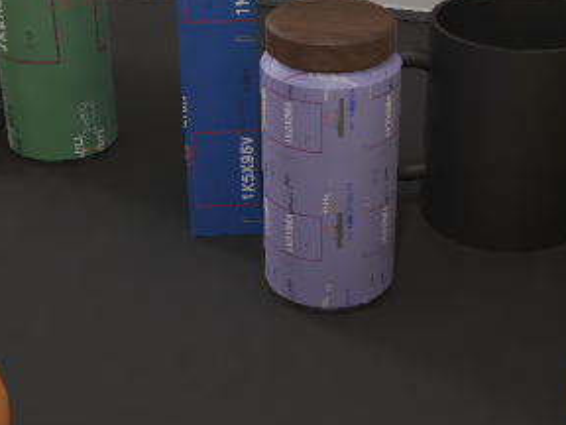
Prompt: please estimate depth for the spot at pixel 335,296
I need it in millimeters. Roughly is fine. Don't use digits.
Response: five hundred fourteen millimetres

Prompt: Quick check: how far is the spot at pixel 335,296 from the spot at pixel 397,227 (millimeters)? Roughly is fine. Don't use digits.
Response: eighty-nine millimetres

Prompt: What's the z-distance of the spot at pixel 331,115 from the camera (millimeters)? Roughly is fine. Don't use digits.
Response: four hundred sixty-nine millimetres

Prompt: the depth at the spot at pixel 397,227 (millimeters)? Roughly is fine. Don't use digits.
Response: five hundred ninety millimetres

